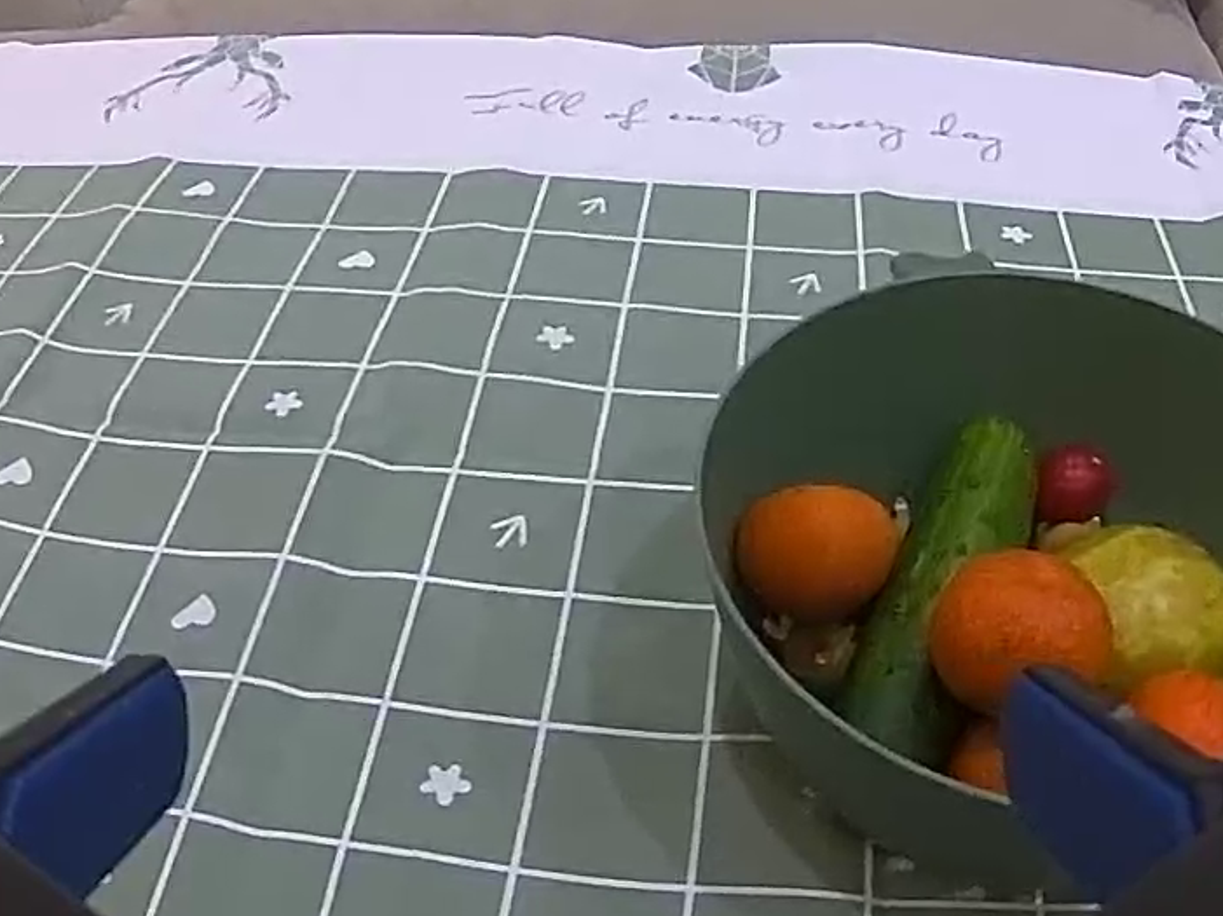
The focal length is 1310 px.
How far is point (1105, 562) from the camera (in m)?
0.34
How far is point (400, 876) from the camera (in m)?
0.33
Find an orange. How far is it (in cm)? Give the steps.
Pixel: (813, 548)
Edge pixels: (818, 484), (818, 623)
Apparent size = 623 − 484 = 139 px
Actual size ≈ 3.9 cm
Depth = focal length × actual size ÷ apparent size = 1310 × 3.9 ÷ 139 = 36.8 cm
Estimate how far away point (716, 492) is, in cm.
34.8
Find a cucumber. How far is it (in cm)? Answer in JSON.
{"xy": [967, 503], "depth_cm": 36.9}
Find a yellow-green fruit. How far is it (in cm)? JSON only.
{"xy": [1171, 601], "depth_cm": 32.4}
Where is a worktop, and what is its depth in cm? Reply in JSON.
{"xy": [307, 444], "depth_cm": 46.7}
